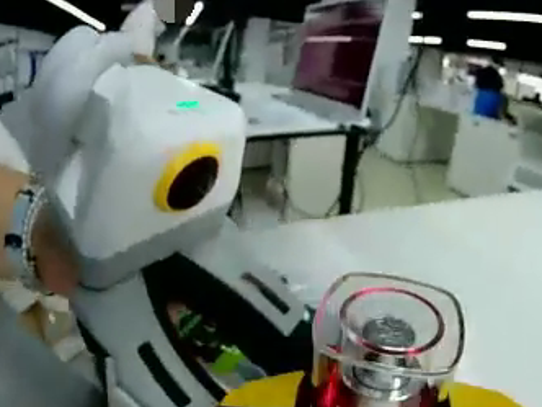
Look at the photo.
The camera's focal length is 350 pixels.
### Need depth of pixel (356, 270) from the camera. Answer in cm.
40.0cm

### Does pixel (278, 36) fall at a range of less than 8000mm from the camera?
yes

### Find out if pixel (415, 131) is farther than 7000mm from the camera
no

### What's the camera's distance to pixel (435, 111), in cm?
318.0cm

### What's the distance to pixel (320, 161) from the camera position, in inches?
81.5in

